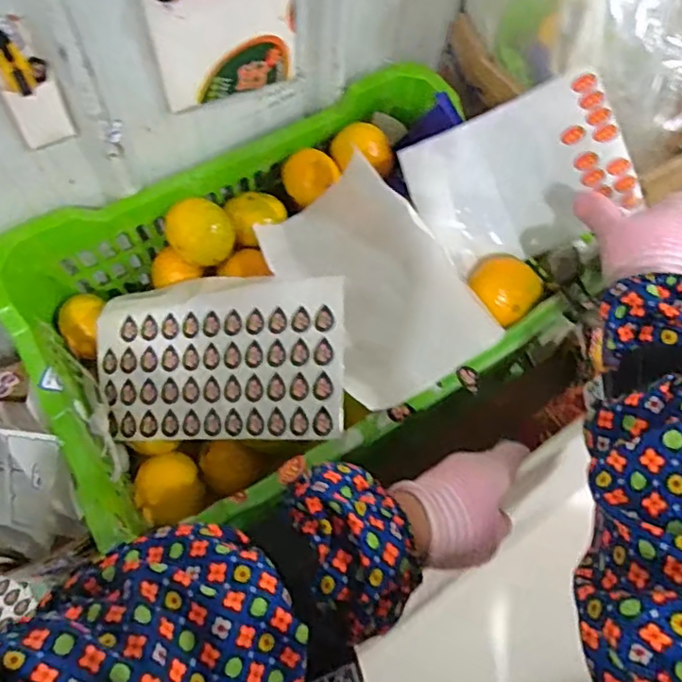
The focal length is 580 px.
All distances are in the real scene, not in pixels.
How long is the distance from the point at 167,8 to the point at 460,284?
1.006 ft

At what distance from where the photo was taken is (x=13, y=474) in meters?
0.542

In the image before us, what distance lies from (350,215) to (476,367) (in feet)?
0.600

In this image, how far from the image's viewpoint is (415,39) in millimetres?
616

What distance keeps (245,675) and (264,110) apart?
1.573 feet

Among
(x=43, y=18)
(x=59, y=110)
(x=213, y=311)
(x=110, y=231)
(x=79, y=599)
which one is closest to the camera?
(x=79, y=599)

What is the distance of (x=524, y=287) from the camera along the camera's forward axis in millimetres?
517

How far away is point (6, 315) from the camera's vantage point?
495mm

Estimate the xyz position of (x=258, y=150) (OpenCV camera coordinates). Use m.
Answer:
(-0.085, -0.196, 0.590)

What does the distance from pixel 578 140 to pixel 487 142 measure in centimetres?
8.0

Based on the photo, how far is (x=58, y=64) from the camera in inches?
15.87

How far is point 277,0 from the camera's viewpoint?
0.442 meters

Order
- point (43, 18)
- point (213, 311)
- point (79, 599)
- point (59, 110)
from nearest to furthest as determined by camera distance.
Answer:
point (79, 599) < point (43, 18) < point (59, 110) < point (213, 311)

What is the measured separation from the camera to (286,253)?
568 millimetres

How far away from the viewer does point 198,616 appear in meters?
0.312

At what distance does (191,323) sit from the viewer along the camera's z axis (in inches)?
20.23

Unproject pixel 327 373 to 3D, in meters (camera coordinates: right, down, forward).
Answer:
(-0.011, 0.025, 0.474)

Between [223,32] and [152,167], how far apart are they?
0.159m

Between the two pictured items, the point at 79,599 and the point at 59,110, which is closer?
the point at 79,599

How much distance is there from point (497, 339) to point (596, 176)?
6.92 inches

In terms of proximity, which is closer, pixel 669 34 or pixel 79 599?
pixel 79 599

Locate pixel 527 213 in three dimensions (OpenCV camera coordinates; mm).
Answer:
(174, -119, 533)

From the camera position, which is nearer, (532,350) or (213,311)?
(213,311)
